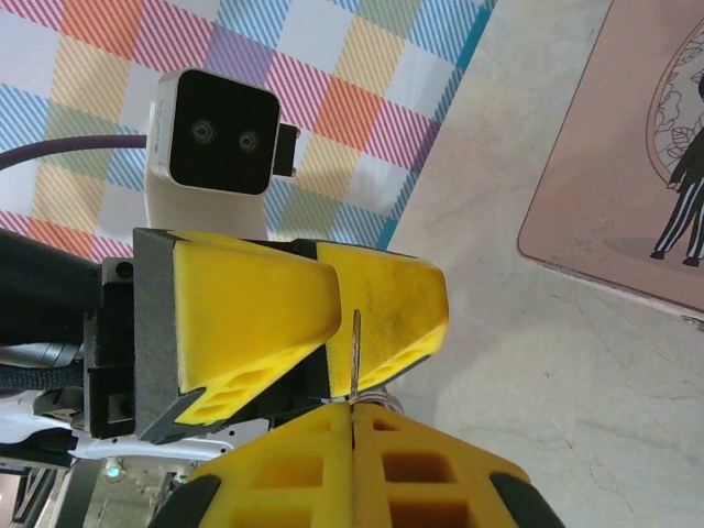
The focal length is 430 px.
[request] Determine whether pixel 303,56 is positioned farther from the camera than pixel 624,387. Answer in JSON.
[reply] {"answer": true}
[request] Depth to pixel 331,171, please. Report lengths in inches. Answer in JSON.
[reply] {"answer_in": 27.4}
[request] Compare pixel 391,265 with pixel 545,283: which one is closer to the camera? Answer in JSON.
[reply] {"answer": "pixel 391,265"}
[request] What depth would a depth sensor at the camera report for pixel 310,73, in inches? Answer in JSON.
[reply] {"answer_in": 24.9}
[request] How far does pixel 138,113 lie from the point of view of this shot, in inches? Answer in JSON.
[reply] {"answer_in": 23.8}
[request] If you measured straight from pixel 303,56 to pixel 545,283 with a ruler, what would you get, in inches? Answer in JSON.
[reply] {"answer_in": 18.5}
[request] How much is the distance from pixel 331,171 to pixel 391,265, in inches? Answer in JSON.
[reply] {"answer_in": 22.9}
